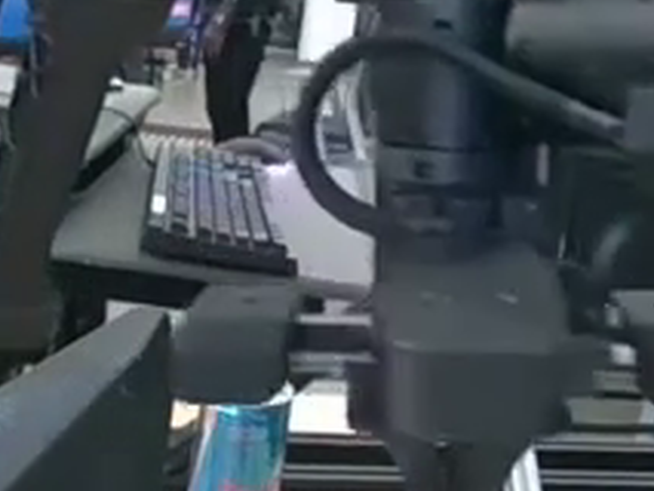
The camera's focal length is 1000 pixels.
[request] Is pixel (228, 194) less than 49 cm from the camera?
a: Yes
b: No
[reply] b
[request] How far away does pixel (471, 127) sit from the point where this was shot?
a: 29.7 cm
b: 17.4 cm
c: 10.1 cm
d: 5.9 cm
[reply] a
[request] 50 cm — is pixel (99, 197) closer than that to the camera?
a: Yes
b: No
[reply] b
